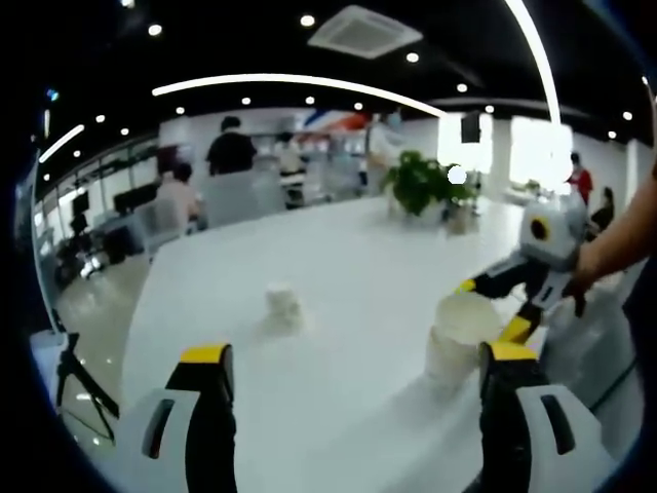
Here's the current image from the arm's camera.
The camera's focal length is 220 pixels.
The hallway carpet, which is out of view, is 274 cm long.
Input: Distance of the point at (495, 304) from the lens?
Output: about 392 millimetres
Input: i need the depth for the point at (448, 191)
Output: about 768 millimetres
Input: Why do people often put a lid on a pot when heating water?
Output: A lid traps heat and steam, so the water boils sooner.
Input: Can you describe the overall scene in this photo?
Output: A wide-angle view looks across a large white table in a busy, open office, with gripper fingers at the bottom edge. A pale cup-like object and a small whitish item sit on the table, and a person's arm on the right holds another gripper-like device. People, chairs and bright windows fill the background.
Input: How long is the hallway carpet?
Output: The hallway carpet is 274 cm long.
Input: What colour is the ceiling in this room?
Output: The ceiling is black.
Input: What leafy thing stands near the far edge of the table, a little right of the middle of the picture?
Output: A green potted plant
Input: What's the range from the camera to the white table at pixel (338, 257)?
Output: about 625 millimetres
